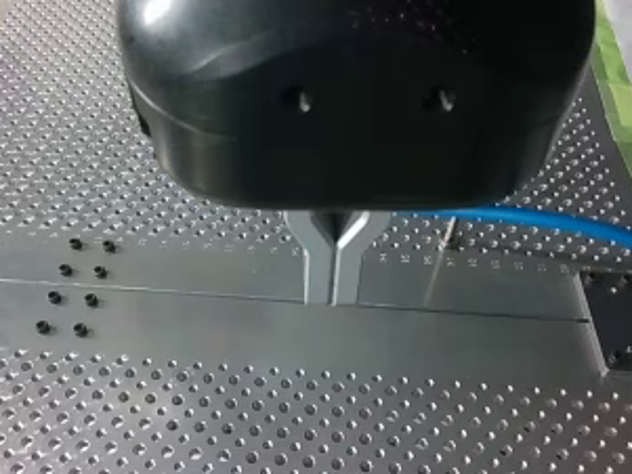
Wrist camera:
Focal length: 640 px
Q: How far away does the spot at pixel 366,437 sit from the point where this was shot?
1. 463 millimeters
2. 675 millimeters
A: 1.
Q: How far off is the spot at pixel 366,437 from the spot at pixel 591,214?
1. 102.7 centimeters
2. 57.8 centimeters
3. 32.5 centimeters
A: 3.
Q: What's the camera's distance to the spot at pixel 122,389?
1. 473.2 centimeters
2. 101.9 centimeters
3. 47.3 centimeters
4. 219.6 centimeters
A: 3.
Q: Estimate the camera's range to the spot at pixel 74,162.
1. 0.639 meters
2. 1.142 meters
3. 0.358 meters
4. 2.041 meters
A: 1.
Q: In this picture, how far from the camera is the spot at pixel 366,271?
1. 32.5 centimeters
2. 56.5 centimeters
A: 2.
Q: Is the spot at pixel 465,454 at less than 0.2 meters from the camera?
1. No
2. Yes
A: 1.
